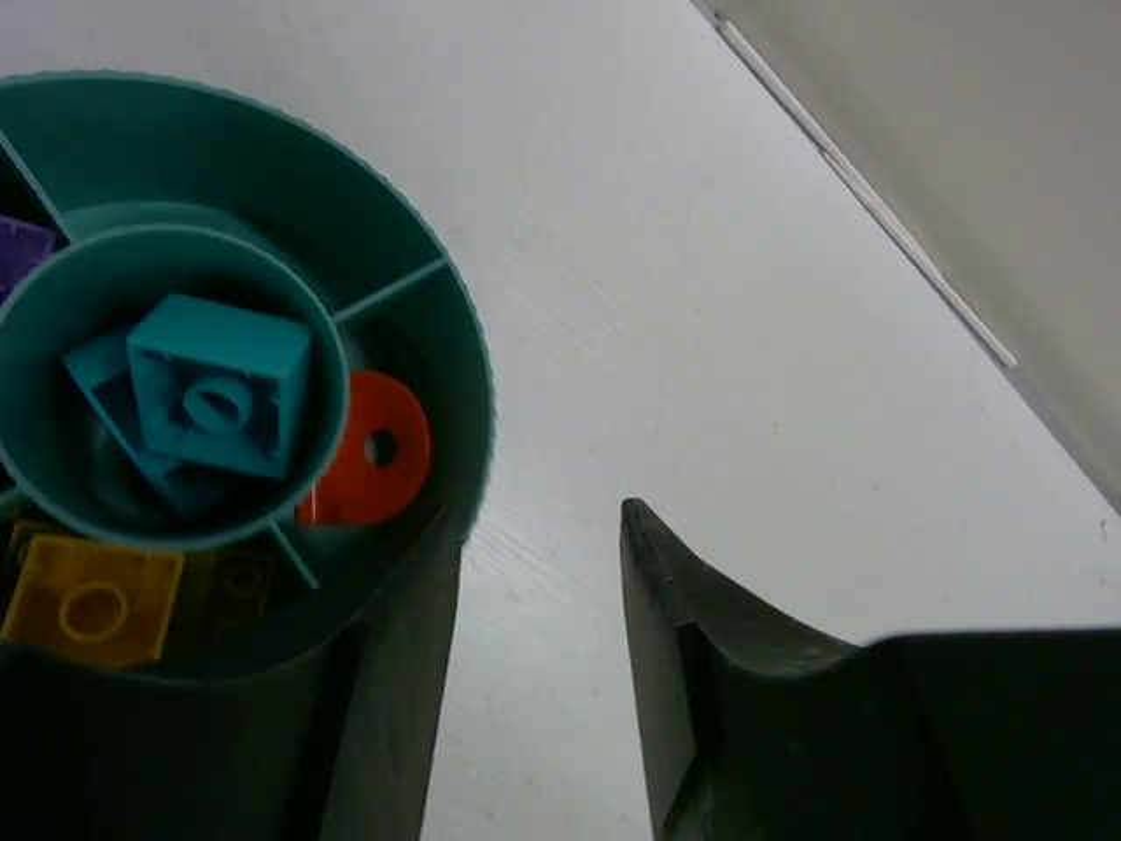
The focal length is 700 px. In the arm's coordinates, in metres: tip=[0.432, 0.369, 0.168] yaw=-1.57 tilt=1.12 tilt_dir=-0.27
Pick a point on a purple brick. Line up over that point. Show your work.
Purple brick: pixel (25, 244)
Going straight down, the gripper lands at: (379, 531)
Gap right in the image ≈ -0.103 m
Gap up in the image ≈ 0.059 m
Image right, in the arm's axes = (cos(yaw), sin(yaw)) = (cos(-1.57), sin(-1.57)) = (0.001, -1.000)
Image up, in the arm's axes = (-sin(yaw), cos(yaw)) = (1.000, 0.001)
Move = gap right · image right + gap up · image up = -0.103 · (0.001, -1.000) + 0.059 · (1.000, 0.001) = (0.059, 0.103) m
Goal = tip + move = (0.432, 0.369) + (0.059, 0.103) = (0.491, 0.472) m
Length of the move = √(0.059² + 0.103²) = 0.119 m
Already lined up (within 0.02 m)? 0.119 ≥ 0.02, so no
